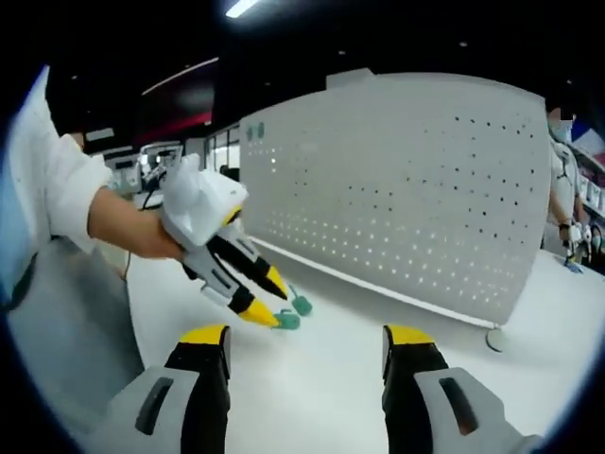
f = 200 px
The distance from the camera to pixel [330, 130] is 0.331 m.
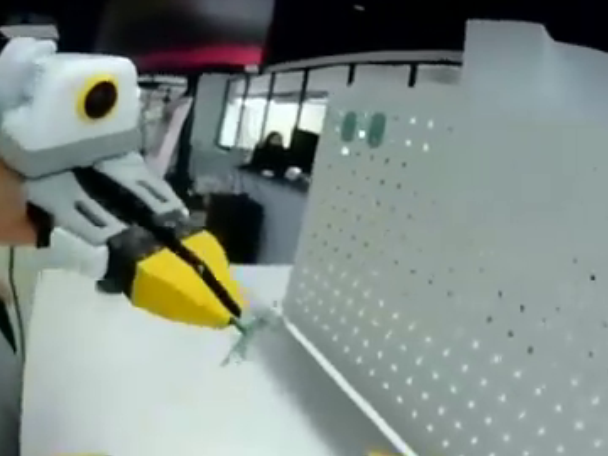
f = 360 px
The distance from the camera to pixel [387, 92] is 0.403 m.
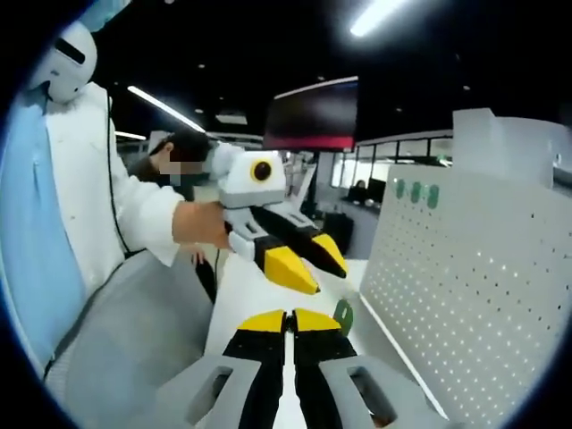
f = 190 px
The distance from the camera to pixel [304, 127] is 0.793 m.
